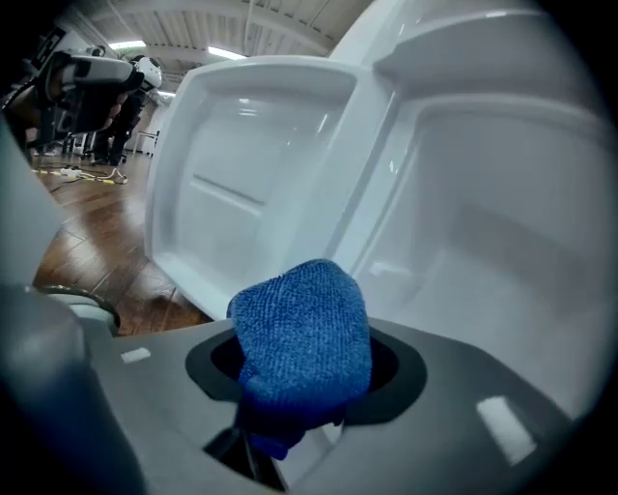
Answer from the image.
point (201, 328) depth: 7 cm.
viewer distance to point (261, 363): 6 cm.
dist point (201, 328) to point (243, 344): 3 cm.
estimated 3D distance, point (288, 329) to point (261, 363): 2 cm.
